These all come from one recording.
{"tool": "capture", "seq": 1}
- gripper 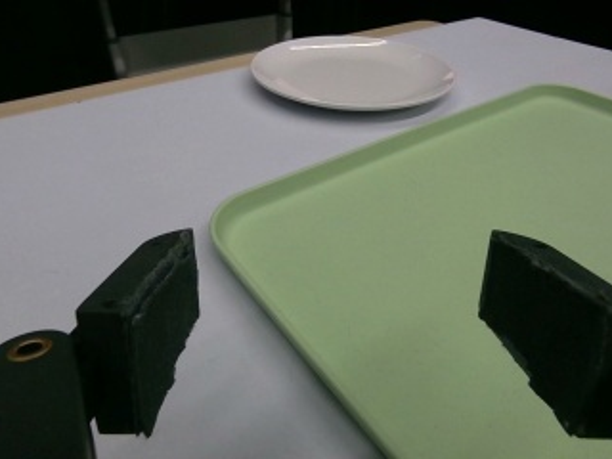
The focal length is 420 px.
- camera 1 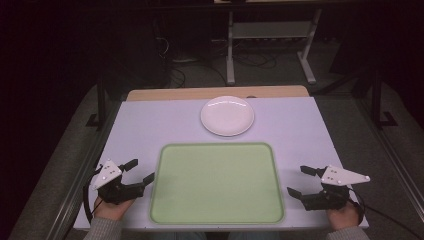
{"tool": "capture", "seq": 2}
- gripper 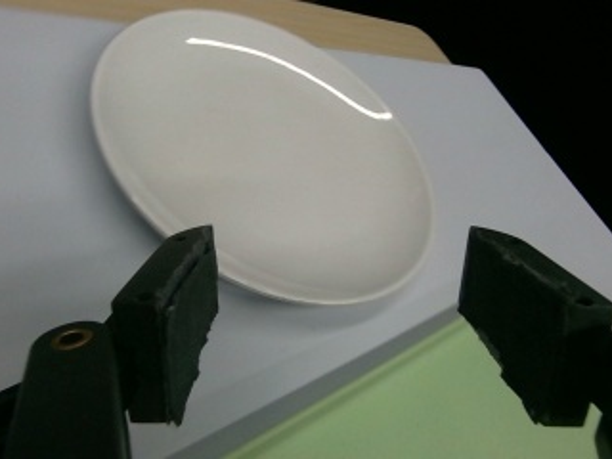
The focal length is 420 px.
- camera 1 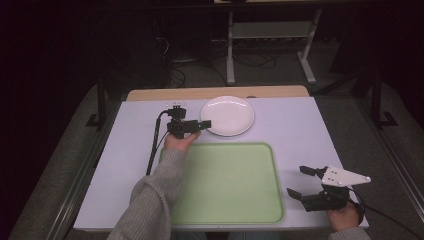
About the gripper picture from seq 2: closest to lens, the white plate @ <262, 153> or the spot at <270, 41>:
The white plate @ <262, 153>
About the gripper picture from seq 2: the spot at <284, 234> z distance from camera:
0.220 meters
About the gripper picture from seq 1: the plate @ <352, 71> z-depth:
0.446 meters
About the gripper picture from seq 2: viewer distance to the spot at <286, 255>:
0.213 meters
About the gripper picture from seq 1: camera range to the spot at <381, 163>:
0.304 meters
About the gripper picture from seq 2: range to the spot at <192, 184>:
0.208 meters
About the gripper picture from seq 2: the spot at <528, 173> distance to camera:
0.414 meters
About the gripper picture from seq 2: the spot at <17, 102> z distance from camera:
0.188 meters
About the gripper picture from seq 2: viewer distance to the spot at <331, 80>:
0.305 meters
